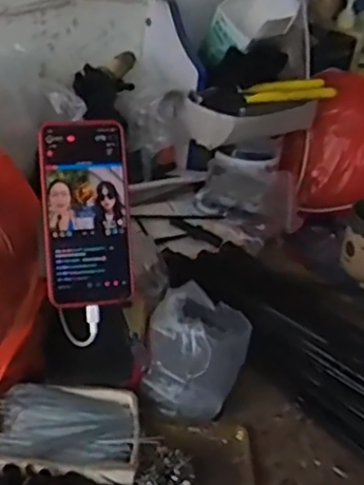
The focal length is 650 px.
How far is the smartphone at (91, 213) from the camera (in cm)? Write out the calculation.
Opposite edges: (80, 121), (92, 305)
Physical span across the line of sight ≈ 16.4 cm
Span in pixels = √((92 - 80)² + (305 - 121)²) = 184 px
Distance from the camera = focal length · physical span / span in pixels = 650 · 16.4 / 184 = 57.9 cm
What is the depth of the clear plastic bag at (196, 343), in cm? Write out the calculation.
Opposite edges: (220, 302), (165, 415)
Physical span across the line of sight ≈ 12.1 cm
Span in pixels = √((220 - 165)² + (415 - 302)²) = 126 px
Distance from the camera = focal length · physical span / span in pixels = 650 · 12.1 / 126 = 62.4 cm
